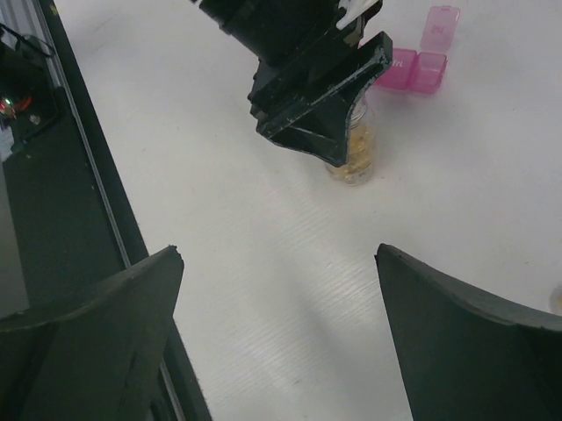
> How far from the camera would you say the point at (420, 70) is? Report lengths in m.
0.334 meters
> How far from the camera would you say the point at (203, 163) is? Report lengths in m.
0.402 meters
> How far from the camera would you say the point at (90, 304) is? Report lengths in m.
0.084 meters
> How far from the camera would you say the point at (512, 248) is? Report lengths in m.
0.285 meters
> How far from the camera would you say the point at (354, 102) is? Report lengths in m.
0.206 meters
> How far from the camera would you say the point at (361, 293) is? Report lengths in m.
0.309 meters
> The point at (469, 407) and the point at (203, 163): distance? Report lengths in m.
0.366 meters
